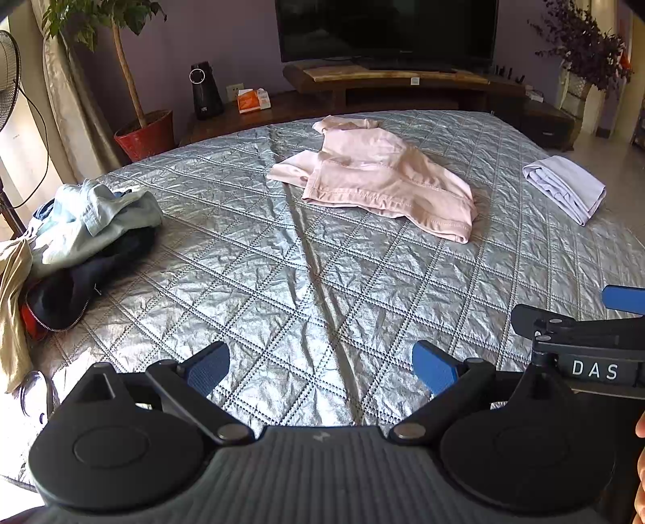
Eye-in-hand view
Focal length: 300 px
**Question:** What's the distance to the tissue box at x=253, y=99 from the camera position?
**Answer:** Approximately 1052 millimeters

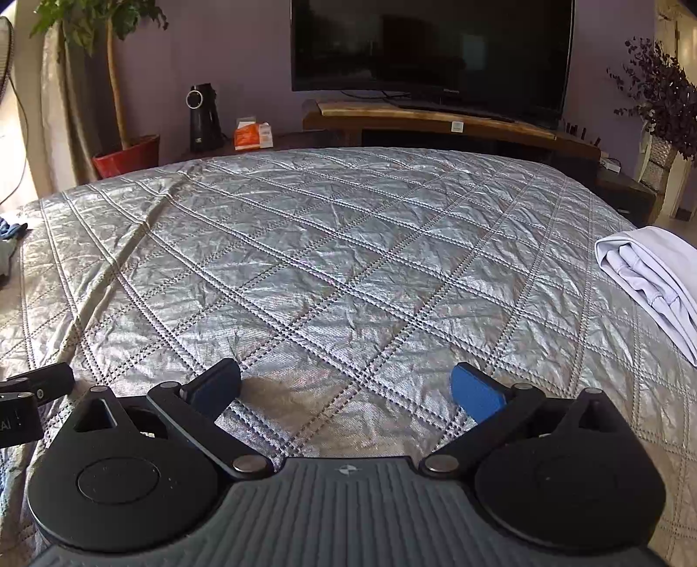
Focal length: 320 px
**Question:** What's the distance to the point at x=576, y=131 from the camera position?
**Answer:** Approximately 1254 millimeters

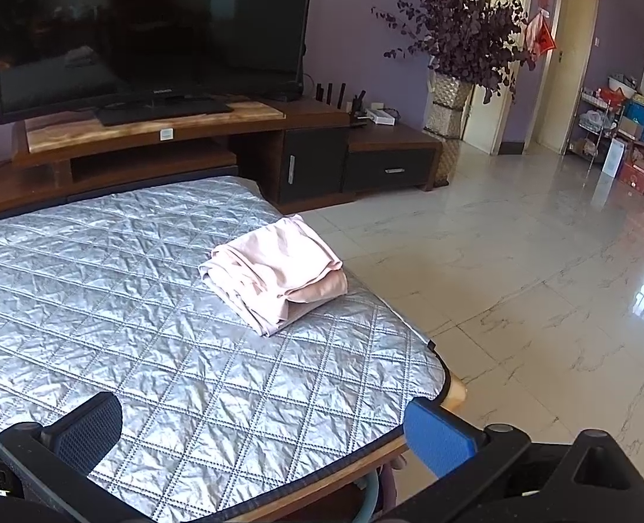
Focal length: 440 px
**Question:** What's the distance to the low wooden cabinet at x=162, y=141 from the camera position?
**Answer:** Approximately 1273 millimeters

